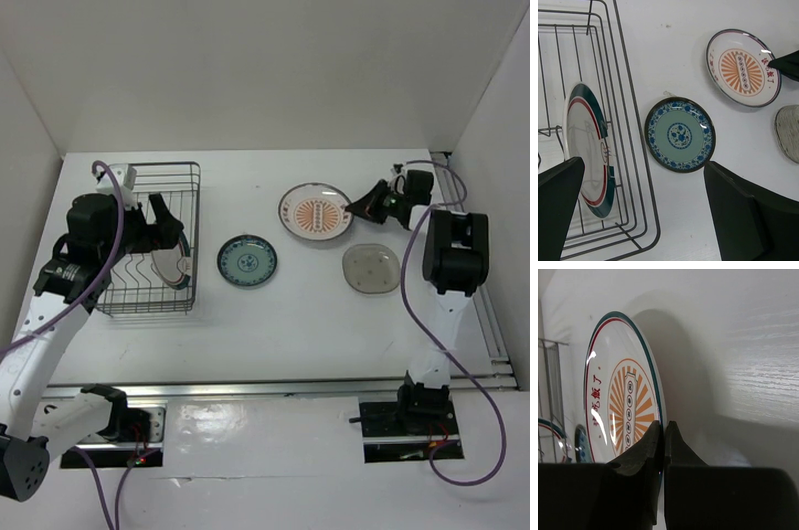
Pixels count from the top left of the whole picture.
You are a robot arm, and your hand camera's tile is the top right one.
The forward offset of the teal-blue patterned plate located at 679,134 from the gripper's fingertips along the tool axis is 0.206 m.
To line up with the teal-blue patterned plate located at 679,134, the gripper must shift right.
